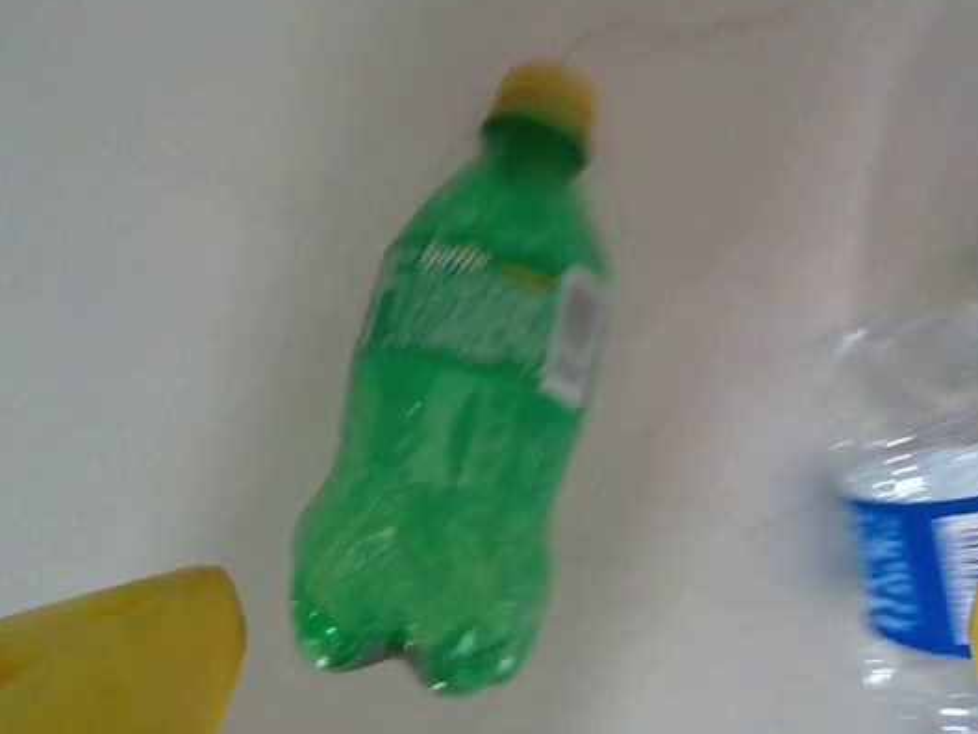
To pick up the green bottle, how wide is it across? -> about 2.2 inches
Where along the depth axis is the blue label, counting from the camera? -> about 7.2 inches
Now determine: the table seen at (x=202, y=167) or the green bottle, which is farther from the camera? -> the table
